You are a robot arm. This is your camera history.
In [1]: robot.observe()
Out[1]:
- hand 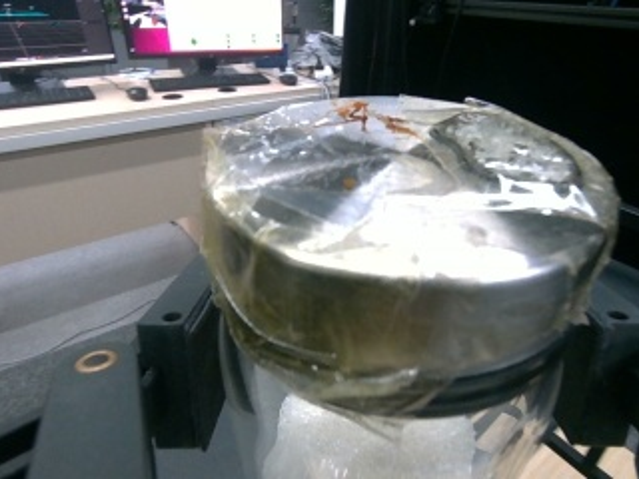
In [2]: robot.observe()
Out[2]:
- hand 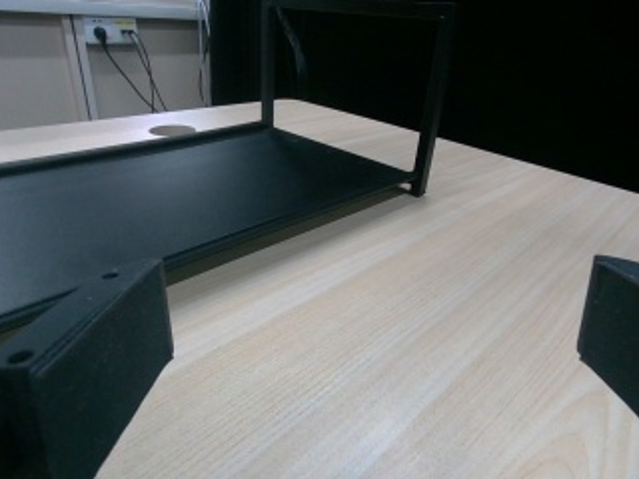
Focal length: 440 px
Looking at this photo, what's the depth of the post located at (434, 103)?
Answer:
~0.36 m
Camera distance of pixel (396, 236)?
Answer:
~0.32 m
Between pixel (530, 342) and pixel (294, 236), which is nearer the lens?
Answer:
Pixel (530, 342)
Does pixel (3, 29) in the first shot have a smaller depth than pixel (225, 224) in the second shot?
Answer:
No
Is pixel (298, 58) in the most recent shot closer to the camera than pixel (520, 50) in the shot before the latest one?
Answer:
No
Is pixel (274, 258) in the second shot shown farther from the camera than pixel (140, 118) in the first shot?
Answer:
No
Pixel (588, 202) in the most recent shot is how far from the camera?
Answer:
~0.39 m
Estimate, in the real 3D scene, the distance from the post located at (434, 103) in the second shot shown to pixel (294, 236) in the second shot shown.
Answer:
~0.17 m
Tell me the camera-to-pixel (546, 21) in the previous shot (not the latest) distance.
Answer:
~0.96 m
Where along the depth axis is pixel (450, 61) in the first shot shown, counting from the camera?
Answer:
~1.19 m
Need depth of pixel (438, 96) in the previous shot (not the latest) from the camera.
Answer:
~1.26 m
